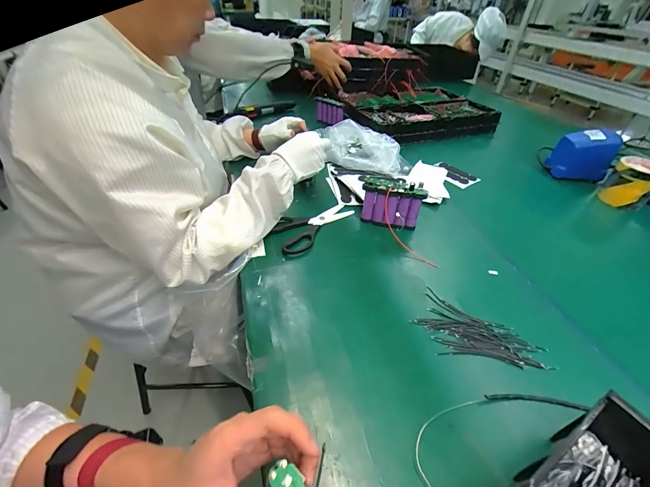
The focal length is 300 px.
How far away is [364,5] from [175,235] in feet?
7.678

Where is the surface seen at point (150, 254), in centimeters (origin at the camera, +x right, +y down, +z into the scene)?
(-26.1, 1.8, 46.0)

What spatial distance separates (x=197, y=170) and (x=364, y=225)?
0.320m

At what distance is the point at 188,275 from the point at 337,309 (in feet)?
0.820

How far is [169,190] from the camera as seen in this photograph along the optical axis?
456 mm

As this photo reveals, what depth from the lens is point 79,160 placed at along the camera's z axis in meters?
0.395

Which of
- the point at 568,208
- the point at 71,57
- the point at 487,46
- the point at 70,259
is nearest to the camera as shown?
the point at 71,57

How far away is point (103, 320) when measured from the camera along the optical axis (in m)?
0.619

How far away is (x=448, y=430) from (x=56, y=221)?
639 mm

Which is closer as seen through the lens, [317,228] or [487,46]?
[317,228]

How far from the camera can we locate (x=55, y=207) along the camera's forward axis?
1.553ft

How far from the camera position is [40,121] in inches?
15.25

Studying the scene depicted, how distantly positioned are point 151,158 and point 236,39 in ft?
2.139

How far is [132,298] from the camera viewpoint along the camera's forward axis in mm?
611

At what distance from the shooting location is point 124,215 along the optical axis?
16.60 inches

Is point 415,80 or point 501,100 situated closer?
point 415,80

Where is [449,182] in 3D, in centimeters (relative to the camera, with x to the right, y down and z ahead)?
(30.1, -14.6, 72.1)

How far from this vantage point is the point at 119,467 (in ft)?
0.899

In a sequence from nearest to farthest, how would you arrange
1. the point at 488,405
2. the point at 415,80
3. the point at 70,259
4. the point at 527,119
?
the point at 488,405, the point at 70,259, the point at 415,80, the point at 527,119

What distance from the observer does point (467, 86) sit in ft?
5.426

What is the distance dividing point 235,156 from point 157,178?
0.379 m

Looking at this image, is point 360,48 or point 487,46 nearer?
point 360,48

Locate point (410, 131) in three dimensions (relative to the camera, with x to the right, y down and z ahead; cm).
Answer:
(25.5, -33.1, 88.5)
